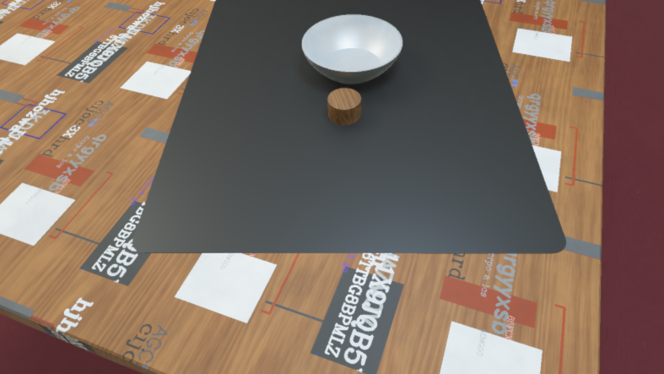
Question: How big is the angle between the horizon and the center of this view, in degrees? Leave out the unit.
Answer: 50

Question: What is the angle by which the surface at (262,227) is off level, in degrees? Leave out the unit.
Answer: 0

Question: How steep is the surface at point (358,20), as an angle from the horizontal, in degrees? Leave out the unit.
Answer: 72

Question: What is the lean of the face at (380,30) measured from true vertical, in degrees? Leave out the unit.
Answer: 27

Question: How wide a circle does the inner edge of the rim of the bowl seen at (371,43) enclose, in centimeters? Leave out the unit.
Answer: 13.1

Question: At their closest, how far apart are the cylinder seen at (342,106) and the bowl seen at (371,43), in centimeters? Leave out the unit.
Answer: 1.6

